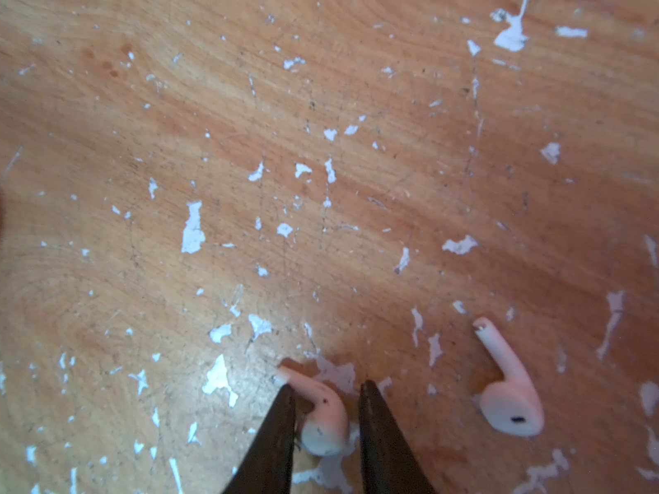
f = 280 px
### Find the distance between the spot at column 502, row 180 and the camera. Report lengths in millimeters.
100 mm

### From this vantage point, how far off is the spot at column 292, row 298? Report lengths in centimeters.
10.5 cm

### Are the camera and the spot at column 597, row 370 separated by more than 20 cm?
no

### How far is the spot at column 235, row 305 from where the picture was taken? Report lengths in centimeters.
10.7 cm

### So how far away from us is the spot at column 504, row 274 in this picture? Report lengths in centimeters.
9.8 cm

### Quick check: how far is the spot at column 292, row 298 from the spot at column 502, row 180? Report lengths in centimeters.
8.7 cm

